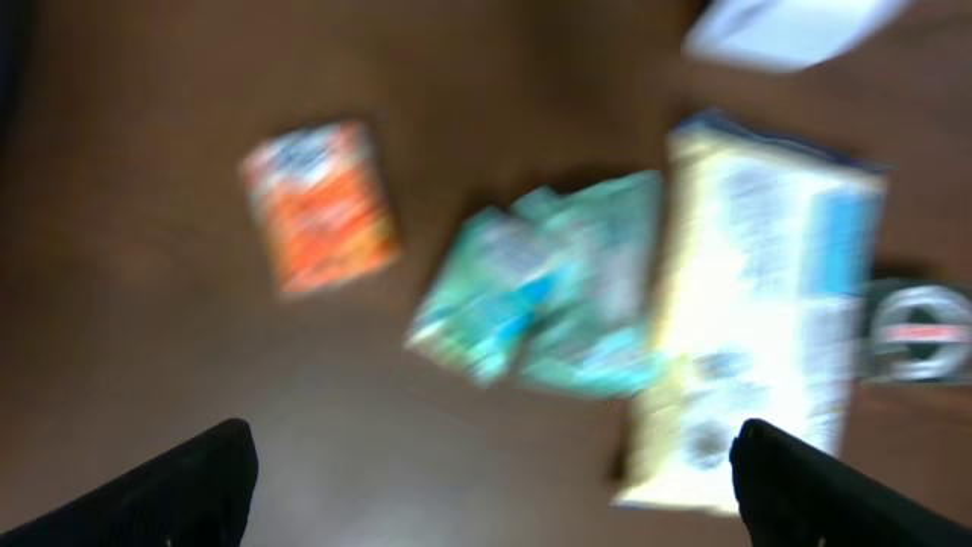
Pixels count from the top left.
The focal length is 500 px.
> Give the lateral move that would center the gripper on the teal packet at (494, 283).
Should be 0.3 centimeters to the right.
> How deep is the teal packet at (494, 283) relative to the fingertips, in the gripper's pointing direction?
Estimated 15.0 centimeters.
